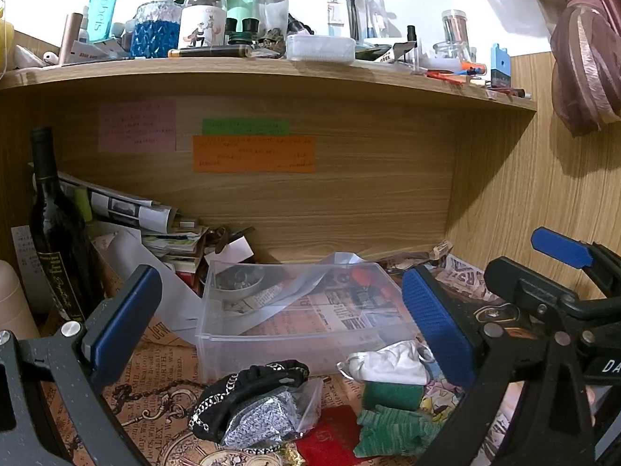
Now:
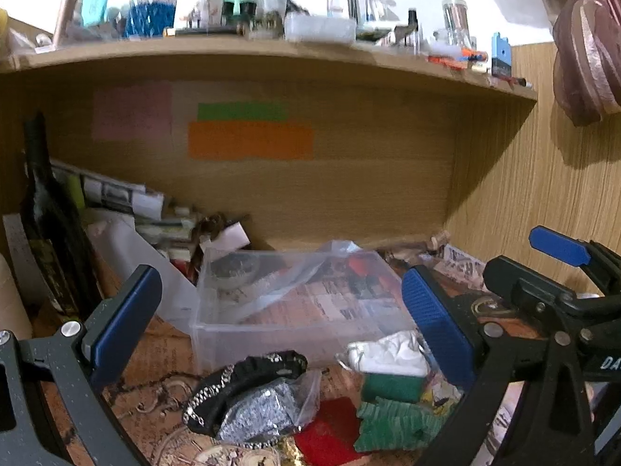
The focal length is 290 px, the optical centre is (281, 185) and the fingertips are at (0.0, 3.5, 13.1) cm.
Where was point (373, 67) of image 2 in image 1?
[373, 83]
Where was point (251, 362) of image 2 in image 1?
[255, 371]
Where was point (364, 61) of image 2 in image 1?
[364, 78]
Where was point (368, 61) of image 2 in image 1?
[368, 78]
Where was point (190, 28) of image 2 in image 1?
[194, 47]
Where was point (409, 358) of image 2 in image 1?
[408, 367]
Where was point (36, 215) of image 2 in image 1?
[45, 228]
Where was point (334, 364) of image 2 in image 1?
[335, 373]
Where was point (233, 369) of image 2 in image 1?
[237, 377]
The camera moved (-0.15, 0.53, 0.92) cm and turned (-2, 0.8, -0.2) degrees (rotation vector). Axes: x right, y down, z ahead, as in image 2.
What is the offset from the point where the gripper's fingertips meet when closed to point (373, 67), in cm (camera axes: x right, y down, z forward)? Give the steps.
Same point in image 1: (373, 83)
Lens distortion: too large to triangulate
Estimated depth: about 26.8 cm
Right of the camera: about 9.5 cm
Down from the camera: about -12.1 cm
Offset = (right, down, depth) - fingertips = (9.5, -12.1, 26.8) - (0.0, 3.5, 13.1) = (9.5, -15.6, 13.7) cm
Between the fingers? no
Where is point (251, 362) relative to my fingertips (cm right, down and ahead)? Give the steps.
Same point in image 1: (255, 371)
Lens distortion: too large to triangulate
Estimated depth: about 20.2 cm
Right of the camera: about -2.4 cm
Down from the camera: about 14.3 cm
Offset = (right, down, depth) - fingertips = (-2.4, 14.3, 20.2) - (0.0, 3.5, 13.1) = (-2.4, 10.8, 7.1) cm
Between the fingers? no
